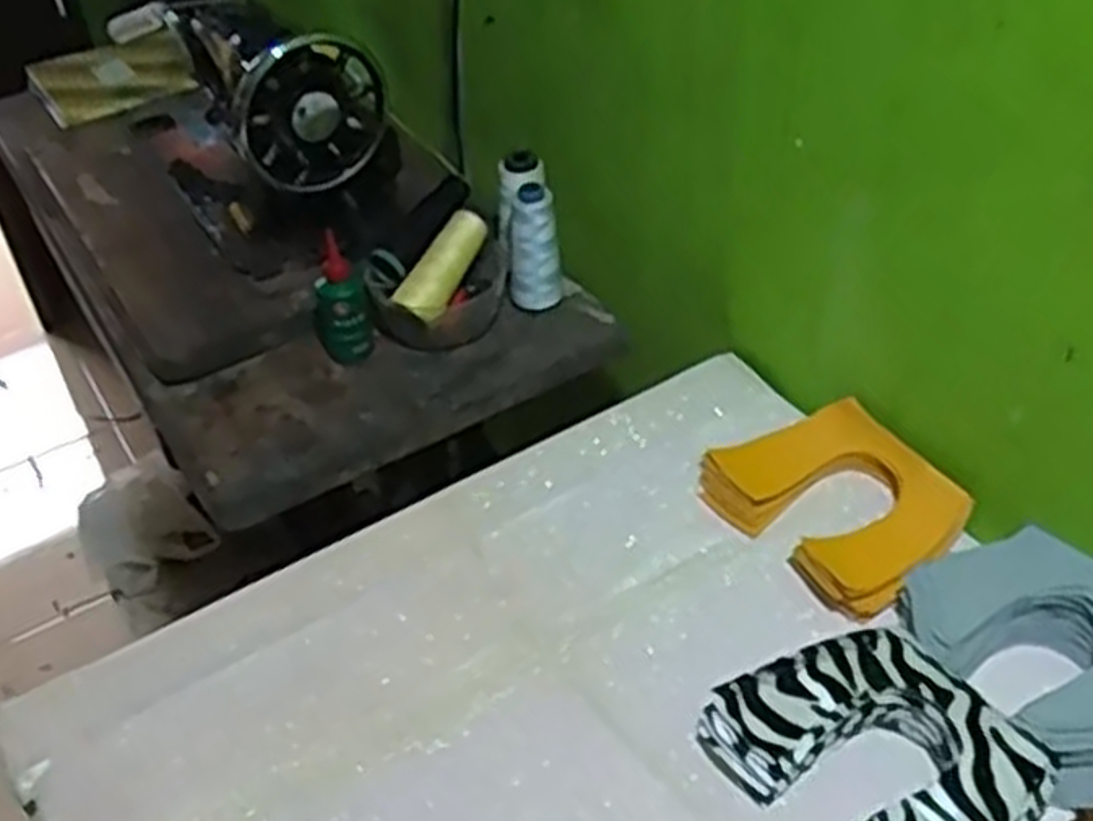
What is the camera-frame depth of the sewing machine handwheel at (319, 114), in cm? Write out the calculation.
Edges: (309, 34), (309, 195)
Actual size parallel to the image plane ~ 13.8 cm
Apparent size = 195 - 34 = 161 px
Focal length ~ 1120 px
Depth = focal length * actual size / apparent size = 1120 * 13.8 / 161 = 96.0 cm
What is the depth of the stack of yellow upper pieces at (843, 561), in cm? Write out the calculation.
Edges: (709, 450), (893, 602)
Actual size parallel to the image plane ~ 16.6 cm
Apparent size = sqrt((893 - 709)**2 + (602 - 450)**2) = 239 px
Depth = focal length * actual size / apparent size = 1120 * 16.6 / 239 = 77.8 cm
